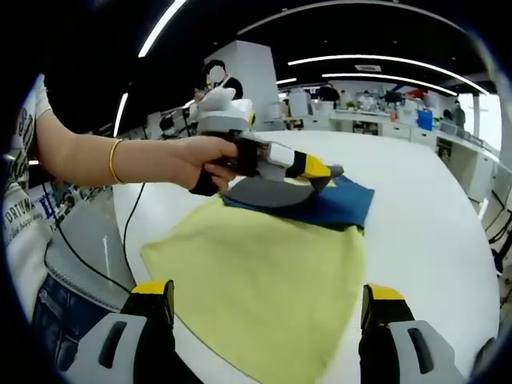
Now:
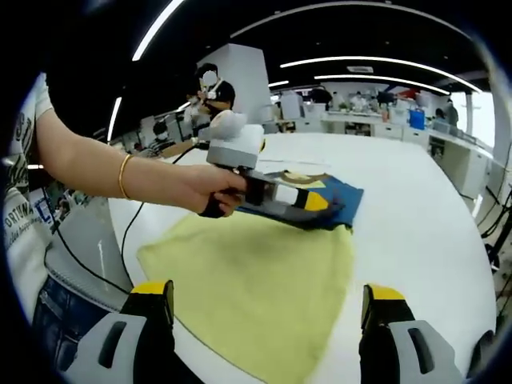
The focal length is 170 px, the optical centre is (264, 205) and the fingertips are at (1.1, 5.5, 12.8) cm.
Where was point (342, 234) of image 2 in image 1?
[354, 235]
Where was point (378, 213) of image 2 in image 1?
[388, 214]
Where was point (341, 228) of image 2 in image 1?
[352, 229]
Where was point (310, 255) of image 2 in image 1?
[319, 255]
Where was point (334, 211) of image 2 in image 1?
[344, 211]
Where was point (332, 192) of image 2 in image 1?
[342, 191]
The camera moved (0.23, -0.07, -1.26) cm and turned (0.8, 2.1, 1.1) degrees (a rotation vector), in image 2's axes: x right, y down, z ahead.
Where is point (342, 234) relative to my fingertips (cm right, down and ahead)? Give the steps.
In image 1: (354, 235)
Lens distortion: too large to triangulate
Depth ~ 23.2 cm
Right of the camera ~ 11.6 cm
Down from the camera ~ 4.2 cm
Offset = (right, down, depth) - fingertips = (11.6, 4.2, 23.2) - (1.1, 5.5, 12.8) = (10.5, -1.3, 10.4) cm
Would closing now pinch that exact spot? no
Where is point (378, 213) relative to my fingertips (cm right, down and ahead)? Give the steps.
In image 1: (388, 214)
Lens distortion: too large to triangulate
Depth ~ 27.0 cm
Right of the camera ~ 21.3 cm
Down from the camera ~ 1.4 cm
Offset = (right, down, depth) - fingertips = (21.3, 1.4, 27.0) - (1.1, 5.5, 12.8) = (20.2, -4.1, 14.2) cm
Would closing now pinch that exact spot? no
